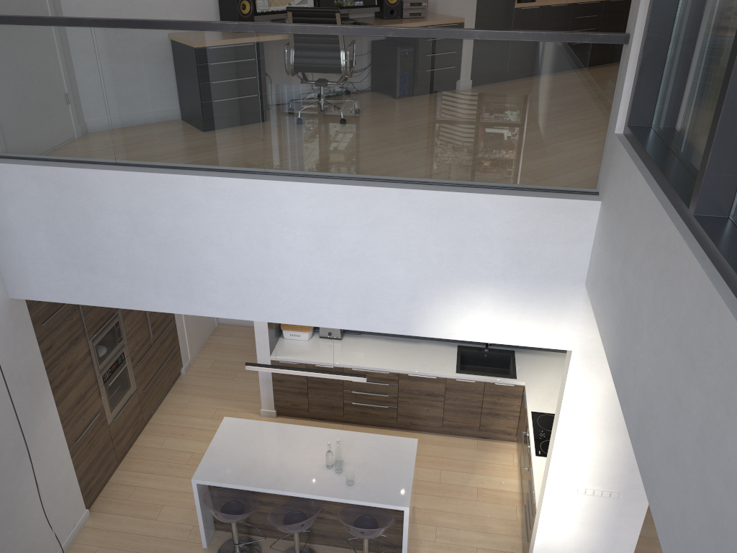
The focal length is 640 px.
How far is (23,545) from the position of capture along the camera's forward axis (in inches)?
202

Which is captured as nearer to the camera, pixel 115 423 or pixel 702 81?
pixel 702 81

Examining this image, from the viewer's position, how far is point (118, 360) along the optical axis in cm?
638

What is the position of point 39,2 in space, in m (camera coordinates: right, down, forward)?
(-2.47, -2.06, 4.80)

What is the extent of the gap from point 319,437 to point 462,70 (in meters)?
3.59

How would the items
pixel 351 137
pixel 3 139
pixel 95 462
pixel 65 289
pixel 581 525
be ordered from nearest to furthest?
pixel 351 137 < pixel 3 139 < pixel 65 289 < pixel 581 525 < pixel 95 462

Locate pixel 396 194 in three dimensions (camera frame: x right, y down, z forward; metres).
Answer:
(0.17, -0.50, 3.86)

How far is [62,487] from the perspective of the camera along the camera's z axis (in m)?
5.60

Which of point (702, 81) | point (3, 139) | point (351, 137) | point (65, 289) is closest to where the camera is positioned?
point (702, 81)

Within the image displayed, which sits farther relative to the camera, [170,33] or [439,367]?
[439,367]

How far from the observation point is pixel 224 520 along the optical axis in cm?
523

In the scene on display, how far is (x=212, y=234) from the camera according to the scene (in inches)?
165

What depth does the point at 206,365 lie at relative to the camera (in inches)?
321

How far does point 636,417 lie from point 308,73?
2.52 m

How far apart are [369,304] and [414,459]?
1977mm

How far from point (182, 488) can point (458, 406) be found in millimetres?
2951

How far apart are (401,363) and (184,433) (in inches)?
99.6

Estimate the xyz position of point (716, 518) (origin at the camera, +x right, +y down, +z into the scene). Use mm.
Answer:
(1007, 701, 1847)

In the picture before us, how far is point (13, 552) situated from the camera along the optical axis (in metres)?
5.01

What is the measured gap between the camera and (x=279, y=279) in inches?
169

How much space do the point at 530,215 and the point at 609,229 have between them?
19.8 inches

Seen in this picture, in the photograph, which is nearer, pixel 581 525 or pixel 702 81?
pixel 702 81

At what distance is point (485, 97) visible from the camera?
11.9ft
